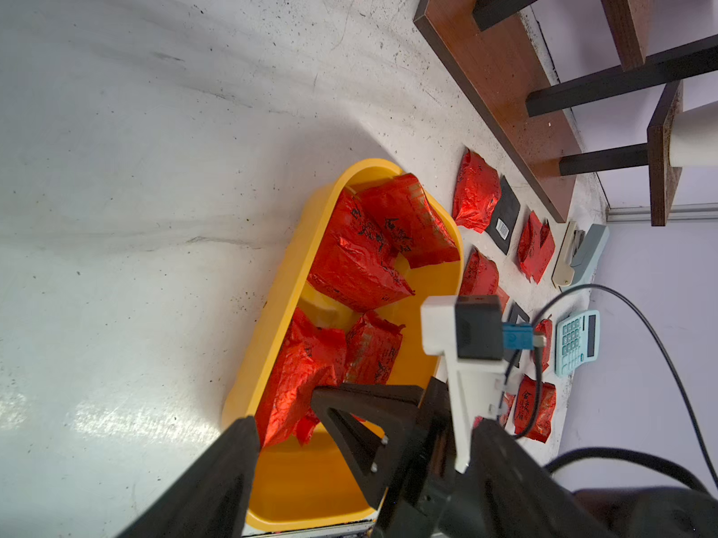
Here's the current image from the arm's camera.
What is the depth value of the spot at (490,308)? -> 163 mm
Say whether the spot at (659,250) sits closer to the lens than the spot at (368,151) does. Return a boolean. -> False
How much distance separates the camera from the spot at (119,64)? -> 179 mm
When you look at this photo, can you tell me which of the two, the spot at (642,236) or the spot at (195,287), is positioned farther away from the camera that took it? -> The spot at (642,236)
